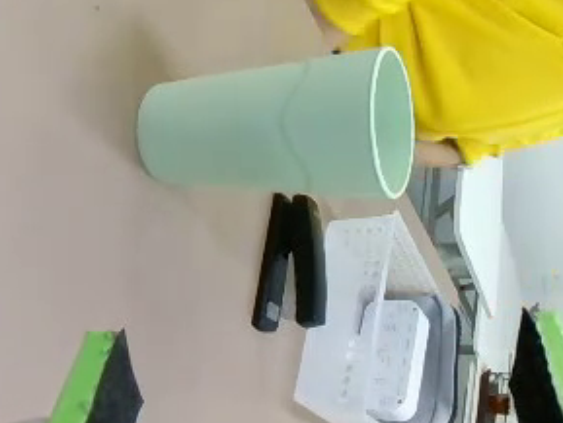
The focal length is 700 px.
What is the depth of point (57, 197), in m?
0.377
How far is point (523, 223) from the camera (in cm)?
332.2
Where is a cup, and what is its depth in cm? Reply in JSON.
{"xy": [271, 127], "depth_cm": 39.3}
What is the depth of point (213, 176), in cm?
43.4
